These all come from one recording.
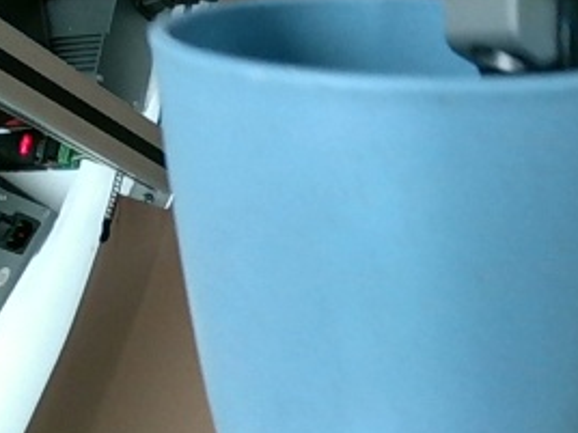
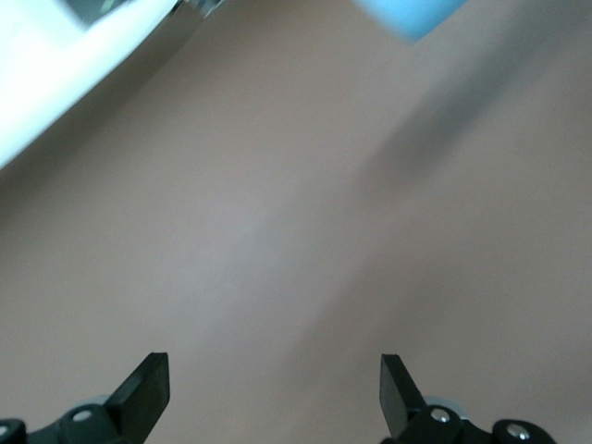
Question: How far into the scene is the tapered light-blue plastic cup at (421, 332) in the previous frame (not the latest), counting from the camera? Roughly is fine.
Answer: 0.14 metres

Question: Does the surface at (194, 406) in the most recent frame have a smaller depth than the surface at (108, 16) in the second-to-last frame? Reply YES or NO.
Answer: YES

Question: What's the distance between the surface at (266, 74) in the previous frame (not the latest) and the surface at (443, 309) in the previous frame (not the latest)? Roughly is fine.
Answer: 0.05 metres

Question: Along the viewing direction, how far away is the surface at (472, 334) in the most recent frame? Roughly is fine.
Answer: 0.51 metres

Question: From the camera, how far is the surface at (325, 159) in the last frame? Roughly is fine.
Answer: 0.53 metres

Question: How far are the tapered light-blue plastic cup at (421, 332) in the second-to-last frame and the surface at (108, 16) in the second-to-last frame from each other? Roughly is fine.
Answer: 0.57 metres

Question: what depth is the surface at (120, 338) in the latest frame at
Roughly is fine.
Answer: 0.50 metres

